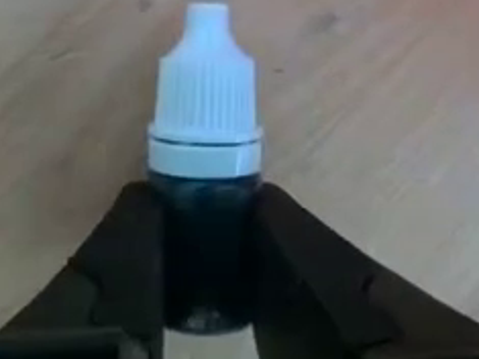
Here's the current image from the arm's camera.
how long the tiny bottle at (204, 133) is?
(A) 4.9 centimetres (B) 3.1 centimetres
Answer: A
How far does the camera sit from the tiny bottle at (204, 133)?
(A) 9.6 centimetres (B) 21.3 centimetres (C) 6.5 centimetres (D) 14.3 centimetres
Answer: A
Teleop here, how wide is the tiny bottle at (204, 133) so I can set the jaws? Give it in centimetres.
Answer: 1.6 centimetres
